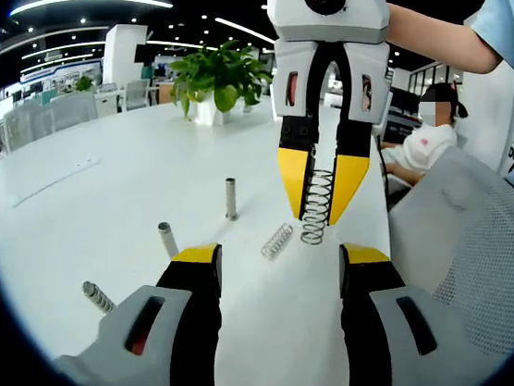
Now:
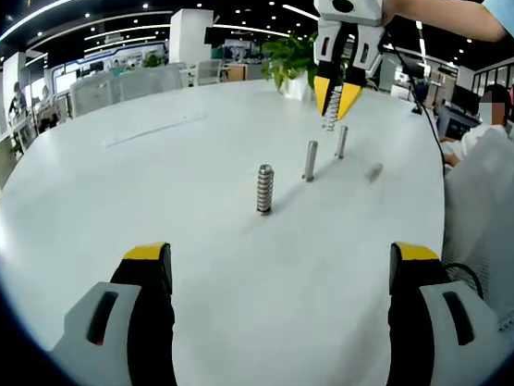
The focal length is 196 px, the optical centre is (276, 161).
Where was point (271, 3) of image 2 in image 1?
[204, 16]
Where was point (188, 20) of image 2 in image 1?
[121, 37]
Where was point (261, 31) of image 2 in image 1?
[194, 47]
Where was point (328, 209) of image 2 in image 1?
hidden
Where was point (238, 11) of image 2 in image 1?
[171, 26]
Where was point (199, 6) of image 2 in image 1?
[133, 21]
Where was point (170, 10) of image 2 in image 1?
[106, 26]
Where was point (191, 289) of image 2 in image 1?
out of view
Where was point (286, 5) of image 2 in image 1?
[218, 18]
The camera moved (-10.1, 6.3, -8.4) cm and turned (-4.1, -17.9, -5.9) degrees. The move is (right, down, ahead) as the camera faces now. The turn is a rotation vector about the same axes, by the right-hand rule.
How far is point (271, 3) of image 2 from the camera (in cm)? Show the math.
In image 1: (204, 16)
Lens distortion: too large to triangulate
Depth by eye ≈ 405.3 cm
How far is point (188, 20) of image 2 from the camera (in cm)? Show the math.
In image 1: (121, 37)
Lens distortion: too large to triangulate
Depth by eye ≈ 373.5 cm
